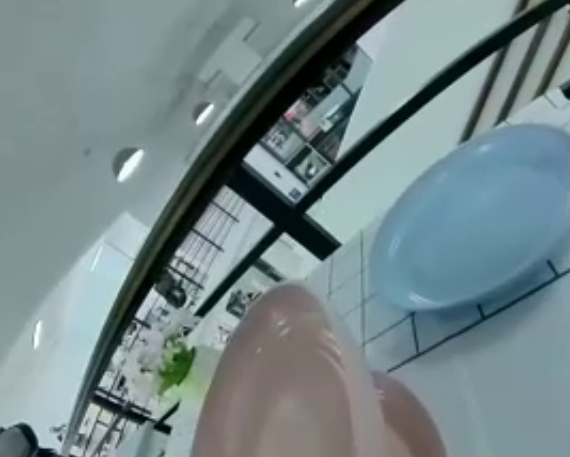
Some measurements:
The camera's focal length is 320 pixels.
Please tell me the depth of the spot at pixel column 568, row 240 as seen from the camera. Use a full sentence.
The camera's distance to the spot at pixel column 568, row 240 comes out to 19.1 cm.
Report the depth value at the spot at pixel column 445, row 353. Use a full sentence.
The image puts the spot at pixel column 445, row 353 at a depth of 22.5 cm.
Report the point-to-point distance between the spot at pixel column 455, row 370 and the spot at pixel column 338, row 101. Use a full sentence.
Between the spot at pixel column 455, row 370 and the spot at pixel column 338, row 101, the distance is 768.6 cm.
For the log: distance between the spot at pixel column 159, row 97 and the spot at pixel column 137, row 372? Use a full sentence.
The spot at pixel column 159, row 97 and the spot at pixel column 137, row 372 are 597.2 cm apart.
